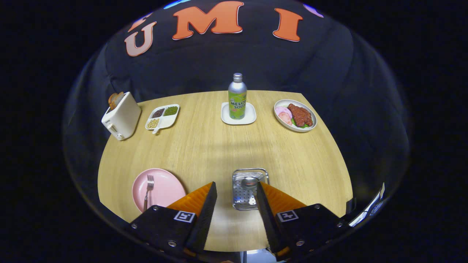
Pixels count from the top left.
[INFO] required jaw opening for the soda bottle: 5.7 cm.
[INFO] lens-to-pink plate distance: 27.6 cm.
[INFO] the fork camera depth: 26.4 cm.
